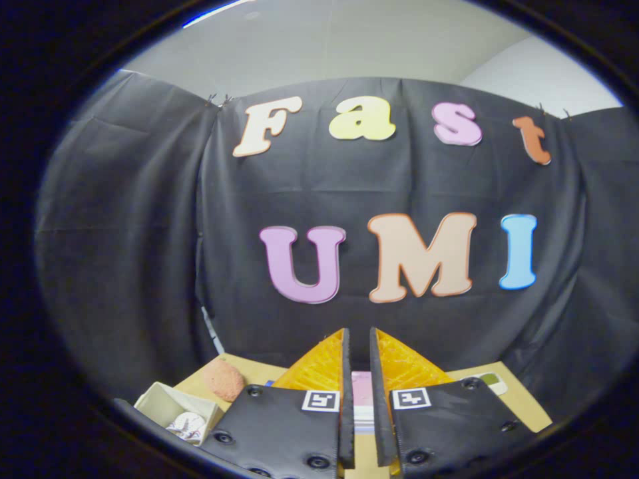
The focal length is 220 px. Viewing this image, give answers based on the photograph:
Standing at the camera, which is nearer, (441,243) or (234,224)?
(441,243)

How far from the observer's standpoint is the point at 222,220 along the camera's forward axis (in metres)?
0.819

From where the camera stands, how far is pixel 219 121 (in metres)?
0.809

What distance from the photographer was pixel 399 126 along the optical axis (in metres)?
0.623

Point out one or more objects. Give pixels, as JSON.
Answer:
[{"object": "pink storage box", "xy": [361, 395]}, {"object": "open cardboard box", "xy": [176, 409]}, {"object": "wooden table", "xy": [520, 398]}]

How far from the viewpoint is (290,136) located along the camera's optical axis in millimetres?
735

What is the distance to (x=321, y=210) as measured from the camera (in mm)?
720

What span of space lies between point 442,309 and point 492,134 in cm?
77.1

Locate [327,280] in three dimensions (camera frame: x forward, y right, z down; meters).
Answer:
(0.729, 0.026, 0.159)

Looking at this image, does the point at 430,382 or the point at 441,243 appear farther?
the point at 441,243

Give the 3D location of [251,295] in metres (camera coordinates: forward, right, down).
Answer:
(0.817, -0.276, 0.246)

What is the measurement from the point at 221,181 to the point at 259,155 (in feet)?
0.653

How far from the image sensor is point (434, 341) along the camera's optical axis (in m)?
0.634

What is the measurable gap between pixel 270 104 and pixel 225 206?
1.744 ft

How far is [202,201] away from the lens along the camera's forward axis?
32.67 inches

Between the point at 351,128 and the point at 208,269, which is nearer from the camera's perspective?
the point at 351,128

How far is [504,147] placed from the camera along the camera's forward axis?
0.507 metres

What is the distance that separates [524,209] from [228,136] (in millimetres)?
1213
